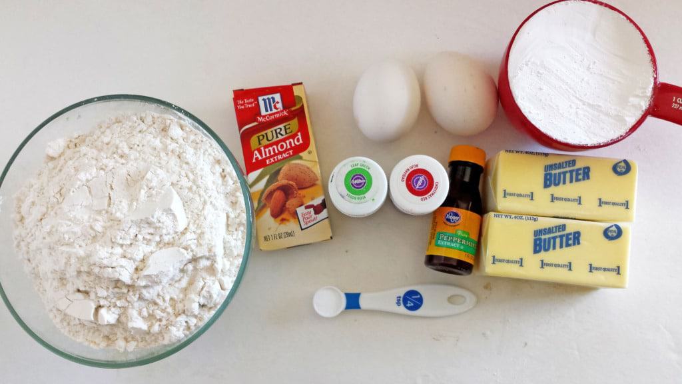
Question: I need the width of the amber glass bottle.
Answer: 1.1 in

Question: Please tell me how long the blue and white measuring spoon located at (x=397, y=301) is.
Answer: 4.2 in

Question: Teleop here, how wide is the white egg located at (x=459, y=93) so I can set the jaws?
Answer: 1.8 in

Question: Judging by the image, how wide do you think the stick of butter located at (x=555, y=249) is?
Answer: 1.5 in

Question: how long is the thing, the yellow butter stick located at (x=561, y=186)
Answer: 3.7 in

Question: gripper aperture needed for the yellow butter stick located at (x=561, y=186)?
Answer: 1.5 in

